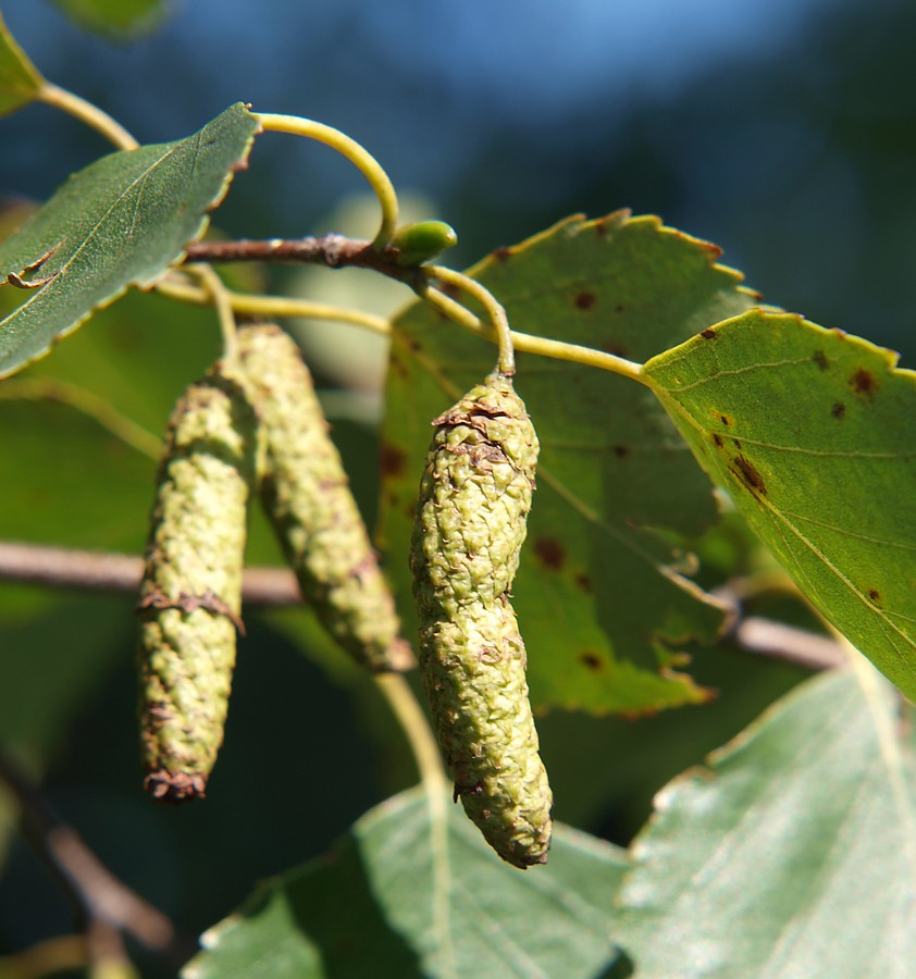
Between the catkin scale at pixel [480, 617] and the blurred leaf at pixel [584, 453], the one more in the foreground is the catkin scale.
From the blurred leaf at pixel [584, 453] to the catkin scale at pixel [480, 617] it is 1 inch.
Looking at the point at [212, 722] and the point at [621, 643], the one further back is the point at [621, 643].
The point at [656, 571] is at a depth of 5 inches.
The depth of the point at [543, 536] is 5 inches.
